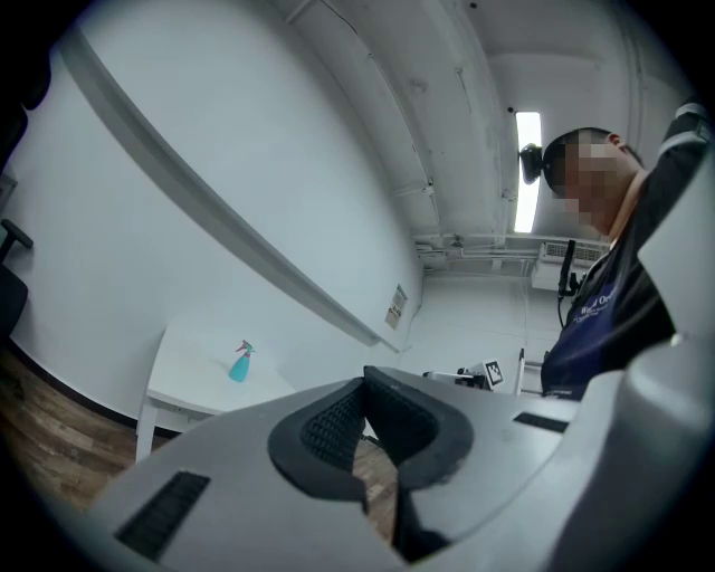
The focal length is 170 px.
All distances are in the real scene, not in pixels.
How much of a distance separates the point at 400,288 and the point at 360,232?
1087mm

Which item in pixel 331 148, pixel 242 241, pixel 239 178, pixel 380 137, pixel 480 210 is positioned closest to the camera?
pixel 239 178

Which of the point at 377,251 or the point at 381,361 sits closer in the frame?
the point at 377,251

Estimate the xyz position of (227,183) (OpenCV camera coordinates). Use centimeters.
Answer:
(-66.1, -49.7, 63.0)

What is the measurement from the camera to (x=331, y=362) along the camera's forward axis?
1.550 m

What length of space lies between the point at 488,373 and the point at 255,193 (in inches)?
46.19

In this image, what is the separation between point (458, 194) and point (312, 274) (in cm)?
202.3

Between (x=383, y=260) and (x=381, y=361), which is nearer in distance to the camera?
(x=383, y=260)

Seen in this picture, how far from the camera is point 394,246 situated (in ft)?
6.701

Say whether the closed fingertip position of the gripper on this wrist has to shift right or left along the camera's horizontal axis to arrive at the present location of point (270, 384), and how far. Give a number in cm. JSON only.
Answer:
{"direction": "left", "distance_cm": 52.6}

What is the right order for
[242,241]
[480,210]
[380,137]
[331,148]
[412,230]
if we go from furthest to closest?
[412,230] → [480,210] → [380,137] → [331,148] → [242,241]

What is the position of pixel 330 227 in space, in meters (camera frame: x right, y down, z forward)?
(-0.231, -0.423, 1.206)

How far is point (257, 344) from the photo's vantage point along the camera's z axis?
0.992m

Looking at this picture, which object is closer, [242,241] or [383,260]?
[242,241]

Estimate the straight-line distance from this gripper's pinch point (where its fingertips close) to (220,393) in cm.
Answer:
73.2

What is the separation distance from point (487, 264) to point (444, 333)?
1.427 m

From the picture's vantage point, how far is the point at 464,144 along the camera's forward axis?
1300 millimetres

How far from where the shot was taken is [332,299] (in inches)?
52.76

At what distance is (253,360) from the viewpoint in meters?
0.970

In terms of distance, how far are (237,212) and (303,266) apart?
1.629ft

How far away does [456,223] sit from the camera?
7.192ft

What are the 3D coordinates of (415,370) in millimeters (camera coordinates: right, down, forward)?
(783, 1258, 2242)

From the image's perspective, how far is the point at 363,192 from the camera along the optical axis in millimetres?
1471

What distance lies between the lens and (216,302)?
0.776 m

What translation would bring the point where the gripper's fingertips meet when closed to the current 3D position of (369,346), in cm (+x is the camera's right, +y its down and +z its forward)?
(9.3, 74.2, 194.8)

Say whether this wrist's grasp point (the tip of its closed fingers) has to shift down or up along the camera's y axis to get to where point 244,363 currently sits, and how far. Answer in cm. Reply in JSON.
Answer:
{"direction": "down", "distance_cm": 32.8}

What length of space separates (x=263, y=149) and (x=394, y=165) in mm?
1458
